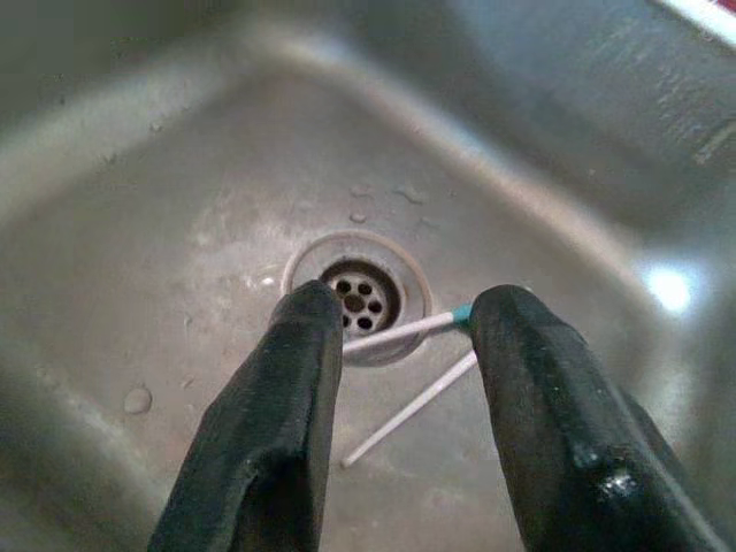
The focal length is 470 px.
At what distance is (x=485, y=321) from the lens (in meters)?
0.091

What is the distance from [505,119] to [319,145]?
123 mm

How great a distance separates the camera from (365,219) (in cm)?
29.4

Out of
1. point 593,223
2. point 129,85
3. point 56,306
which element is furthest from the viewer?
point 593,223

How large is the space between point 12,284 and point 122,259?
0.052 m

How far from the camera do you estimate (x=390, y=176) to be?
314mm

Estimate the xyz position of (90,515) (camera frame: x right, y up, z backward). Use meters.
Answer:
(-0.122, -0.108, -0.201)

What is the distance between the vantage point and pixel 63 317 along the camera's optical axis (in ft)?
0.758

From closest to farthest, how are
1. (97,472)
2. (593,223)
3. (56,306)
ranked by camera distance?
1. (97,472)
2. (56,306)
3. (593,223)

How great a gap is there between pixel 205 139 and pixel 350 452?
0.203 meters

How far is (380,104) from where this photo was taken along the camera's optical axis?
12.83 inches

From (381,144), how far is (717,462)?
260 mm

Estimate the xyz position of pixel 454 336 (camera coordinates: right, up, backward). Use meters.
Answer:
(0.051, -0.039, -0.274)

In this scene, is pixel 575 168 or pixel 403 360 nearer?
pixel 403 360

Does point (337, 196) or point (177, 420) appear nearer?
point (177, 420)

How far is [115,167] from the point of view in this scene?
0.851 ft

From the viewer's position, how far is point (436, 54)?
0.295 meters

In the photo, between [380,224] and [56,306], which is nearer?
[56,306]

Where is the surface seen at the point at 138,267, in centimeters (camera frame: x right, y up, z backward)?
(-12.4, 0.2, -24.7)

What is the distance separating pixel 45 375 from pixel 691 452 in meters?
0.323

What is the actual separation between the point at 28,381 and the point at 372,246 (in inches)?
7.50

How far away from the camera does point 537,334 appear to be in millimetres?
73

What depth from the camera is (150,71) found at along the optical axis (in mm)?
276
